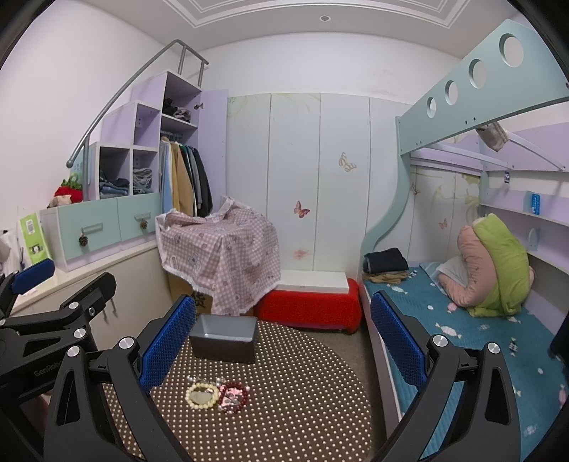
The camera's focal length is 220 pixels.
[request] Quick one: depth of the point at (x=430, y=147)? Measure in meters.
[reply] Roughly 1.059 m
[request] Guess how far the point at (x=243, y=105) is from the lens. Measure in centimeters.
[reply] Roughly 161.8 cm
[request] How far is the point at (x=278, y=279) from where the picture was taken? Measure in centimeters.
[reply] Roughly 159.4 cm
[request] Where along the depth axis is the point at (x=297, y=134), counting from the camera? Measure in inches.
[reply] Roughly 63.3 in
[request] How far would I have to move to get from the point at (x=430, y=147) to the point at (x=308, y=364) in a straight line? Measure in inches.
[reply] Roughly 53.9 in
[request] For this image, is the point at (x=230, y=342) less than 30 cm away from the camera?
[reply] No
